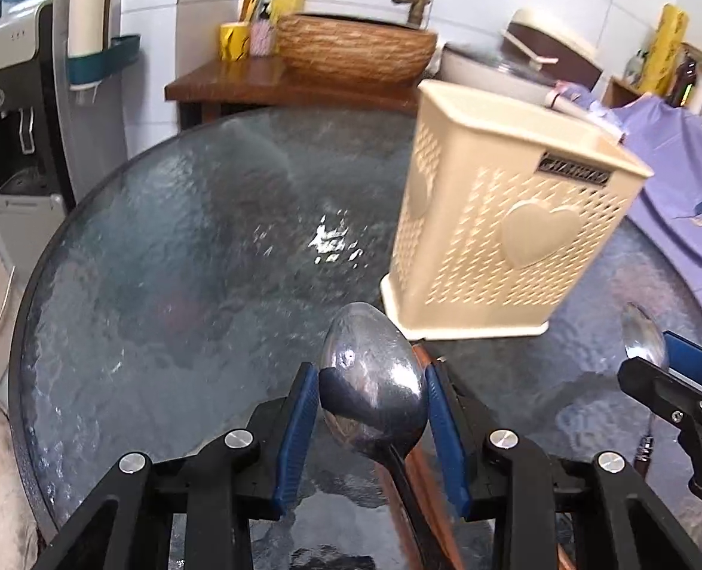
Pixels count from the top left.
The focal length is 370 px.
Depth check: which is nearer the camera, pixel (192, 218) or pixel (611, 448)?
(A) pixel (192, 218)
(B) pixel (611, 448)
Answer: (B) pixel (611, 448)
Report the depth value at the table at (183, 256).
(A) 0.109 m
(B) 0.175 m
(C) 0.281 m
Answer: (C) 0.281 m
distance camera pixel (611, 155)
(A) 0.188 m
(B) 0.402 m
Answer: (A) 0.188 m
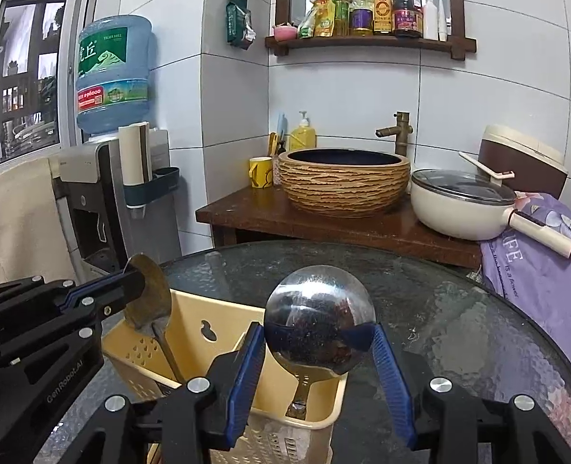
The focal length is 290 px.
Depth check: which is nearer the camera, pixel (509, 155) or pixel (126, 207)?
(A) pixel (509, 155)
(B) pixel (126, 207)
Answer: (A) pixel (509, 155)
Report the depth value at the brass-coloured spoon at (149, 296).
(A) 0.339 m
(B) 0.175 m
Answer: (B) 0.175 m
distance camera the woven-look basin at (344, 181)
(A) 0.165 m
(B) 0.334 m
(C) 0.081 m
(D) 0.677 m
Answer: (D) 0.677 m
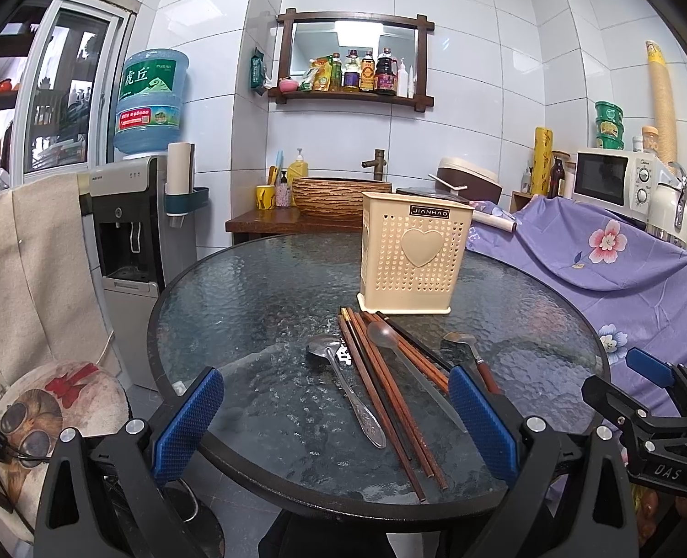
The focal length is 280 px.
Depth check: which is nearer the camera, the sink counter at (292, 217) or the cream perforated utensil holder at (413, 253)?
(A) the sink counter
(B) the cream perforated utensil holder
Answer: (B) the cream perforated utensil holder
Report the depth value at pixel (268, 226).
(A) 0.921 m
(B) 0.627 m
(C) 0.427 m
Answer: (A) 0.921 m
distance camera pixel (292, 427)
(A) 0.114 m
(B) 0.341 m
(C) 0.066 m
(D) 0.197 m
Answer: (D) 0.197 m
